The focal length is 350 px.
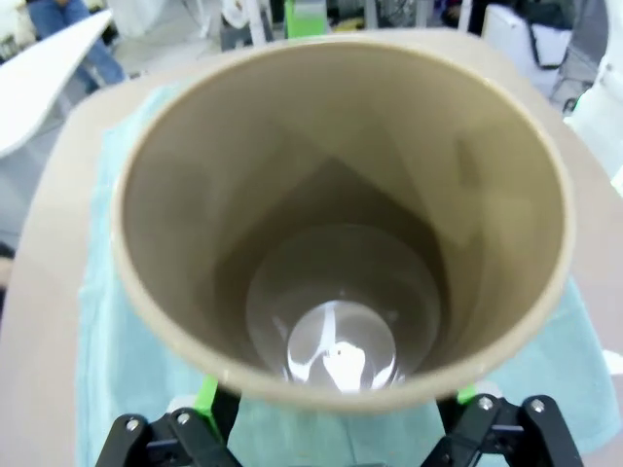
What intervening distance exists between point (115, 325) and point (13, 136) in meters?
0.510

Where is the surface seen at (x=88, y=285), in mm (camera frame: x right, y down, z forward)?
(-174, 37, 237)

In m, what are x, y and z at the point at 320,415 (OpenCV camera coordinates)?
(0.005, 0.097, 0.177)

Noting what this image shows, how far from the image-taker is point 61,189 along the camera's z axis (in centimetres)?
30.3

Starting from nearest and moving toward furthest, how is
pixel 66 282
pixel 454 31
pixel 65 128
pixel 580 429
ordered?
pixel 580 429
pixel 66 282
pixel 65 128
pixel 454 31

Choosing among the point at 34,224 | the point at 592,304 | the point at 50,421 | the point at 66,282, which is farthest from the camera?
the point at 34,224

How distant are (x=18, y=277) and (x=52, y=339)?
0.089 metres

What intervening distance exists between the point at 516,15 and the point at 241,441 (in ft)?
6.913

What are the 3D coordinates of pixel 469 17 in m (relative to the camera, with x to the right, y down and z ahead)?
(0.926, -1.286, 1.632)

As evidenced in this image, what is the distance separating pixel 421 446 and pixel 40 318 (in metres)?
0.290

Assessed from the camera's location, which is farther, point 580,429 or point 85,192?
point 85,192

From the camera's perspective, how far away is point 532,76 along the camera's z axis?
5.306 ft

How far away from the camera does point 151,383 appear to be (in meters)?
0.185

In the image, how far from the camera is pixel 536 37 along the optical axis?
1381 mm

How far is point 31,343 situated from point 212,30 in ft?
9.755

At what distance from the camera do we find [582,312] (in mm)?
172

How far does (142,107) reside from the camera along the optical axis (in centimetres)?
36.4

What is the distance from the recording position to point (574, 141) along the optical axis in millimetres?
290

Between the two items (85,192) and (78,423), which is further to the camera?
(85,192)

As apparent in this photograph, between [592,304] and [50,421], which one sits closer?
[50,421]

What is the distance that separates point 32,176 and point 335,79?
2443 millimetres

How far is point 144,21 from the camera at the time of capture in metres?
2.869

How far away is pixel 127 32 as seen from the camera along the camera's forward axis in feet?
9.411
